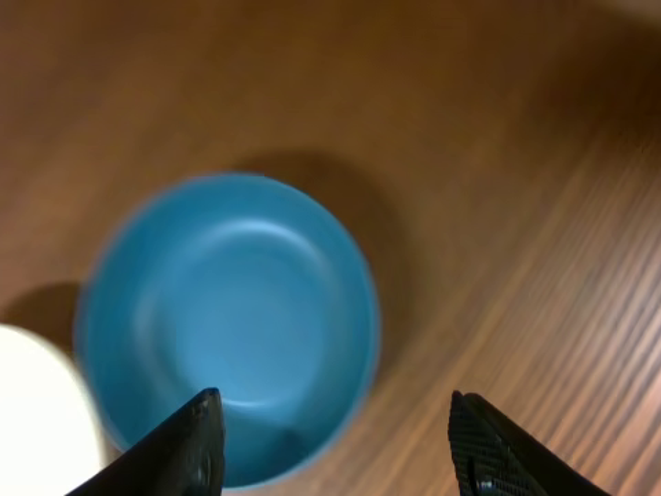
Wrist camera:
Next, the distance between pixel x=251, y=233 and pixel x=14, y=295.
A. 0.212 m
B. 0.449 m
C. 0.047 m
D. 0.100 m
A. 0.212 m
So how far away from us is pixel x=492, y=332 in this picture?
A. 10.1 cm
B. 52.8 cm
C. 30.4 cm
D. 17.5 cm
C. 30.4 cm
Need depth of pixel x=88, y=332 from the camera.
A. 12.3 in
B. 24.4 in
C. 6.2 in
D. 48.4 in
A. 12.3 in
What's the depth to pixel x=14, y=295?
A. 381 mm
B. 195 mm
A. 381 mm
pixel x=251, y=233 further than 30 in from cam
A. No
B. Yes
A. No
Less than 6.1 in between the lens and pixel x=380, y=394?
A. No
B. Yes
A. No
